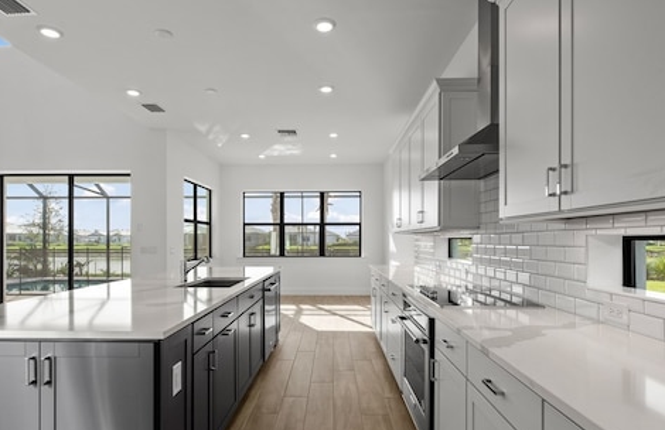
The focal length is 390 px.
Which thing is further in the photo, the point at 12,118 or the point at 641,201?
the point at 12,118

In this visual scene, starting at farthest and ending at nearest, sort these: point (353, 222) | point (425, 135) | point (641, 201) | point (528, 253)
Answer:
point (353, 222) → point (425, 135) → point (528, 253) → point (641, 201)

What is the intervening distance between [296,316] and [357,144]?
3.00 metres

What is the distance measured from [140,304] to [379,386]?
6.60 feet

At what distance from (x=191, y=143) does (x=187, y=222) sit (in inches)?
53.0

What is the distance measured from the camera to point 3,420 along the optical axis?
4.84 ft

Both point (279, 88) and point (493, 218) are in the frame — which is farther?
point (279, 88)

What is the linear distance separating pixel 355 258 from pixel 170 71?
5.42 meters

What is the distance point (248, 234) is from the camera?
27.6ft

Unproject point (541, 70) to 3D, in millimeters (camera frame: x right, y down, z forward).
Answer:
(799, -549, 1563)

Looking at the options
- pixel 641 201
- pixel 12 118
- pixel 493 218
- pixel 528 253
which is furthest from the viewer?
pixel 12 118

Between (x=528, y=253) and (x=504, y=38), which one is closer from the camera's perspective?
(x=504, y=38)

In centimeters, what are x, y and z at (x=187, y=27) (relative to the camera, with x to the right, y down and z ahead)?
(-109, -140, 305)

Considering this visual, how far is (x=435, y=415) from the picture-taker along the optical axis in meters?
1.99

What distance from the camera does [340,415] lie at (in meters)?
2.65

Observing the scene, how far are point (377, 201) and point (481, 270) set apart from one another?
17.8 feet

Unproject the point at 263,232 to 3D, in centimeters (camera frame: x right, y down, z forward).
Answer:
(-148, 41, 843)

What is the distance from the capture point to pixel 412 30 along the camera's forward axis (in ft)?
10.2

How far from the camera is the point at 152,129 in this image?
5831 millimetres

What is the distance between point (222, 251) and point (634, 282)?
7.57 m

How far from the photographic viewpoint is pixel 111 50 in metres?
3.39

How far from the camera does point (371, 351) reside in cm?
414

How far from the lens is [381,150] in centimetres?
715
